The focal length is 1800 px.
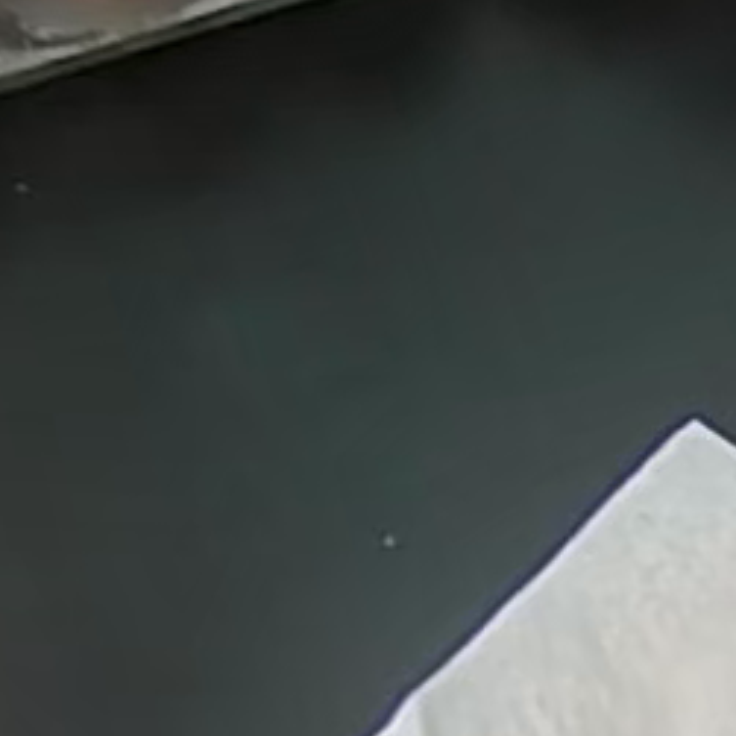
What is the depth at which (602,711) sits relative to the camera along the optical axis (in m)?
0.175

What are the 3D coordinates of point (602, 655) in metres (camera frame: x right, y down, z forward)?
(0.024, 0.029, 0.179)

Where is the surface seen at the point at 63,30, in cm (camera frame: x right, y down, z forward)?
(-3.8, -4.3, 23.2)

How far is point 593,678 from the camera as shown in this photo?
6.98 inches

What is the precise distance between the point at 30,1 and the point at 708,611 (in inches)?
4.63

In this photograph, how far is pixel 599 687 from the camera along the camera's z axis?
0.177m

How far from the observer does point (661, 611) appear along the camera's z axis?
0.181m

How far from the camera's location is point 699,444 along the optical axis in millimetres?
191

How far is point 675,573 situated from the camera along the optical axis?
0.183 metres

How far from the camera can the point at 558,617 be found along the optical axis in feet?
0.594

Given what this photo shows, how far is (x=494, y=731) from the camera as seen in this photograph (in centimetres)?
17.4

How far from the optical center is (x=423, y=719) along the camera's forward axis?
6.88 inches

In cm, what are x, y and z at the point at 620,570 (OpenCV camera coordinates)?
(2.6, 2.1, 18.3)
